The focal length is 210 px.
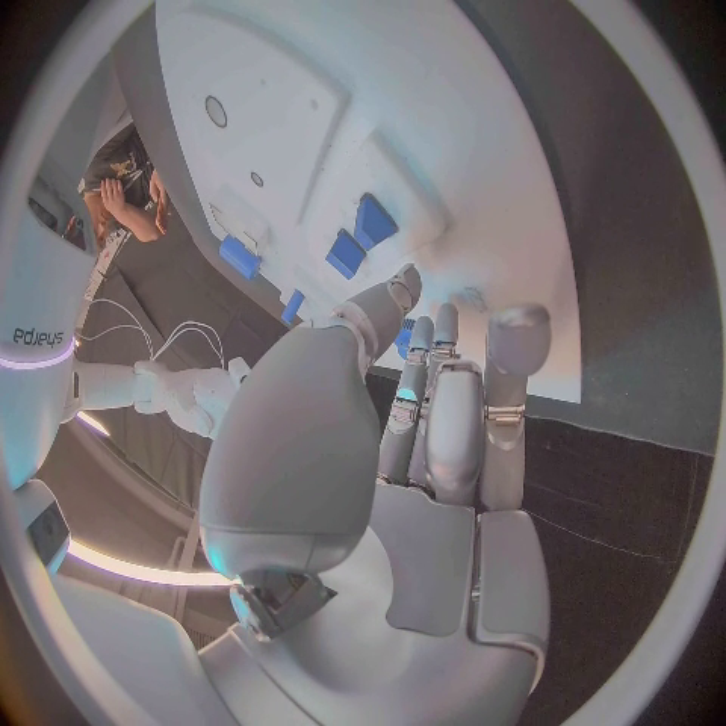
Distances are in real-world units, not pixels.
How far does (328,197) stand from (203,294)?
1.225m

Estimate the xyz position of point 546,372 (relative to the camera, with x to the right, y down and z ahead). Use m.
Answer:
(0.144, 0.005, 0.128)

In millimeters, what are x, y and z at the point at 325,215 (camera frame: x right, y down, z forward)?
(-27, -80, 124)

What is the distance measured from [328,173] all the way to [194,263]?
1.273 metres

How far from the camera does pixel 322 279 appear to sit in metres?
0.212

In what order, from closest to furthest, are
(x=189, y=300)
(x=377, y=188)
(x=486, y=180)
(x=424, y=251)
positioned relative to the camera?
(x=486, y=180) → (x=377, y=188) → (x=424, y=251) → (x=189, y=300)

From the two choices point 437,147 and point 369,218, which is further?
point 369,218

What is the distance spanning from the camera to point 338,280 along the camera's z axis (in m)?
0.195

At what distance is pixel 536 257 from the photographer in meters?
0.072

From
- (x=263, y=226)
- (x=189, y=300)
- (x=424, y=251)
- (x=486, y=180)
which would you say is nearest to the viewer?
(x=486, y=180)

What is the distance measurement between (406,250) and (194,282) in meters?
1.289

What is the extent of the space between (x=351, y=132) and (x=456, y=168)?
49 millimetres

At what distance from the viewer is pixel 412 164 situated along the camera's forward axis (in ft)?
0.244

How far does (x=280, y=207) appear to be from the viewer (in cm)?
13.6

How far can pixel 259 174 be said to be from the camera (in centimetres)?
11.3

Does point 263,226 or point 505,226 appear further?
point 263,226

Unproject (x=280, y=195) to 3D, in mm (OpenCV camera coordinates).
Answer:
(-62, -99, 124)

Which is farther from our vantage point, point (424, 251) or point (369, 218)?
point (424, 251)

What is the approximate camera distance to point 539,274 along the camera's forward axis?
0.077 meters

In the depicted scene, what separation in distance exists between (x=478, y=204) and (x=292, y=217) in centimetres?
13.1

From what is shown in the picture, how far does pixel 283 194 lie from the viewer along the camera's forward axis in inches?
4.76

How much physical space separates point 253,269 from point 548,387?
1.209 ft

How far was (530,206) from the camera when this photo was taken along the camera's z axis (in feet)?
0.189
